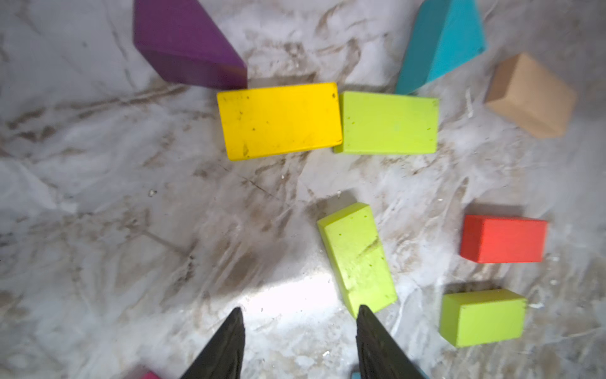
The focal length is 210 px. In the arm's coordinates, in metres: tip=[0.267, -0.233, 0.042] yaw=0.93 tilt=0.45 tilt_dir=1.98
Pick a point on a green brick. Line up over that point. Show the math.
Green brick: pixel (348, 229)
Going straight down, the gripper lands at: (287, 280)
Gap right in the picture ≈ 0.032 m
Gap up in the picture ≈ 0.030 m
Picture right, in the arm's axes = (cos(yaw), sin(yaw)) = (cos(0.93), sin(0.93)) = (0.598, 0.802)
Picture up, in the arm's axes = (-sin(yaw), cos(yaw)) = (-0.802, 0.598)
Move = gap right × picture right + gap up × picture up = 0.032 × (0.598, 0.802) + 0.030 × (-0.802, 0.598) = (-0.005, 0.044) m
Goal = tip + move = (0.267, -0.233) + (-0.005, 0.044) = (0.262, -0.189) m
Distance to move = √((-0.005)² + 0.044²) = 0.044 m
Already lined up (within 0.02 m)? 0.044 ≥ 0.02, so no
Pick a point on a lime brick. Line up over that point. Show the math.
Lime brick: pixel (390, 124)
Going straight down, the gripper lands at: (287, 280)
Gap right in the picture ≈ 0.056 m
Gap up in the picture ≈ 0.085 m
Picture right, in the arm's axes = (cos(yaw), sin(yaw)) = (cos(0.93), sin(0.93)) = (0.598, 0.802)
Picture up, in the arm's axes = (-sin(yaw), cos(yaw)) = (-0.802, 0.598)
Move = gap right × picture right + gap up × picture up = 0.056 × (0.598, 0.802) + 0.085 × (-0.802, 0.598) = (-0.035, 0.096) m
Goal = tip + move = (0.267, -0.233) + (-0.035, 0.096) = (0.232, -0.137) m
Distance to move = √((-0.035)² + 0.096²) = 0.102 m
Already lined up (within 0.02 m)? 0.102 ≥ 0.02, so no
